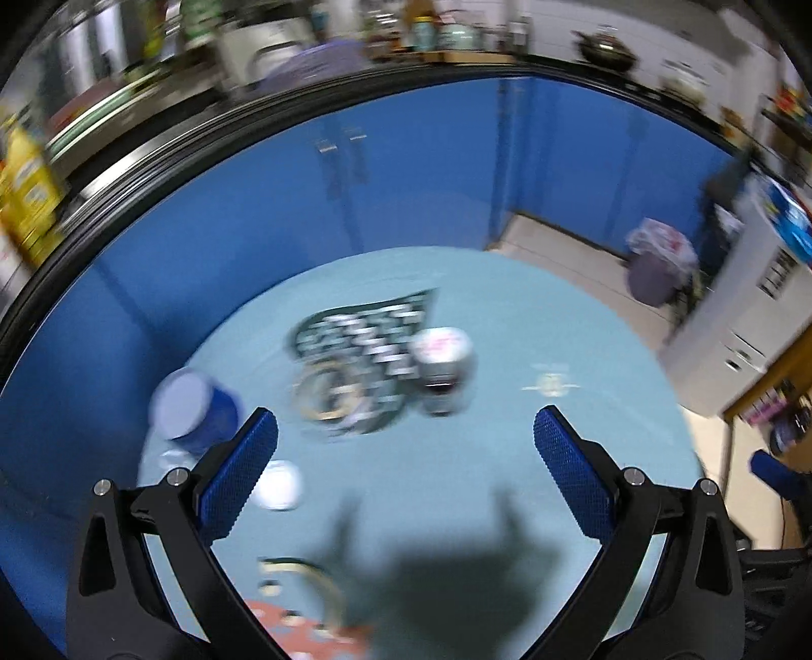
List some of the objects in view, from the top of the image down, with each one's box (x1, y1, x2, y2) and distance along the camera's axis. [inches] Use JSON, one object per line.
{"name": "blue cabinet", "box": [334, 79, 500, 251], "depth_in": 24.4}
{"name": "blue cabinet", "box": [521, 80, 635, 243], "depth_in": 39.1}
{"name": "blue cabinet", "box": [100, 120, 360, 361], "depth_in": 15.3}
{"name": "gray trash bin", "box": [627, 252, 680, 307], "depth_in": 38.5}
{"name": "white round lid", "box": [411, 327, 472, 364], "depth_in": 8.1}
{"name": "silver metal can", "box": [410, 327, 476, 415], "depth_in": 7.9}
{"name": "white round lid", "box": [150, 368, 212, 439], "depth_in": 8.3}
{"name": "white round lid", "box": [158, 448, 196, 474], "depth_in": 8.8}
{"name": "white round lid", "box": [252, 460, 302, 510], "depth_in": 8.2}

